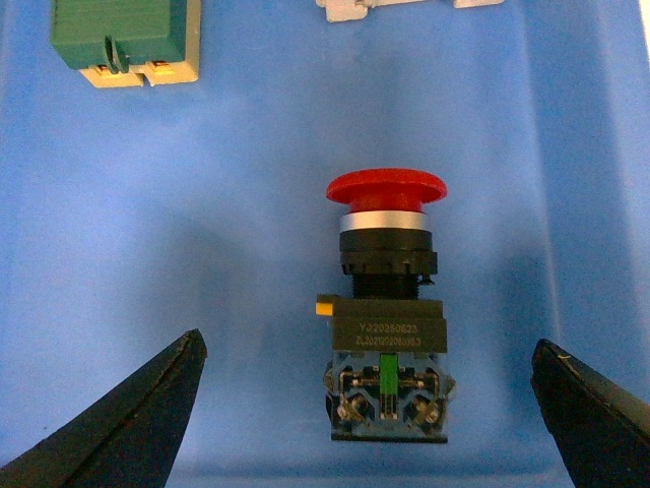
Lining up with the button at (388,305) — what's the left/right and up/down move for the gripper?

right by 0.008 m, up by 0.002 m

